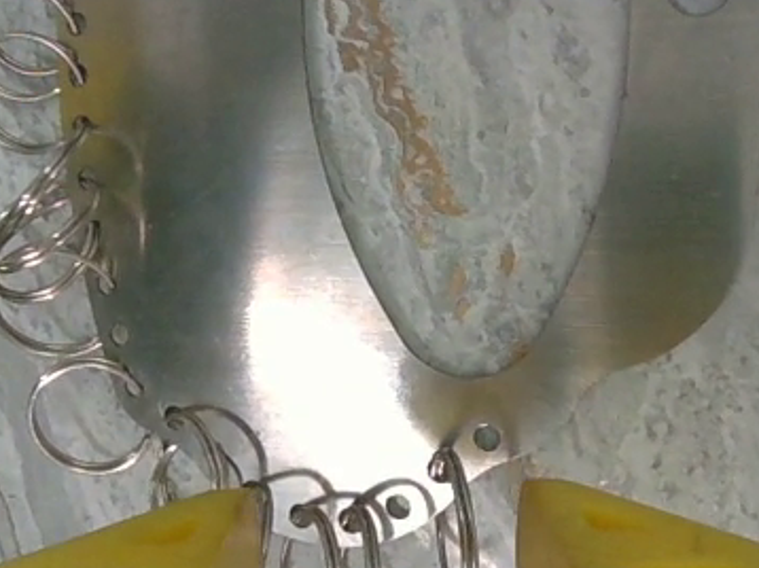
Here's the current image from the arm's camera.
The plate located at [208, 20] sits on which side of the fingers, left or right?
Hmm, left.

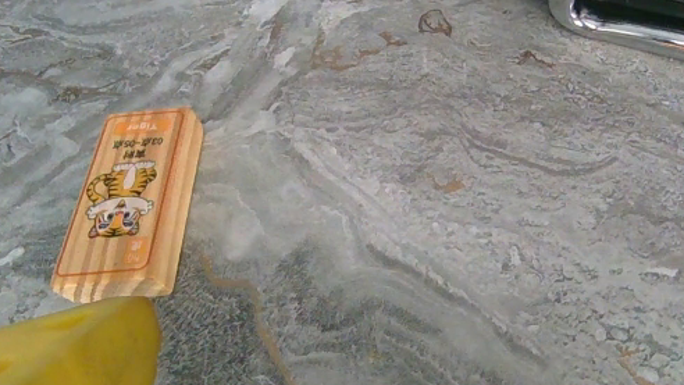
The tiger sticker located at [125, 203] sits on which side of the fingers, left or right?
Hmm, left.

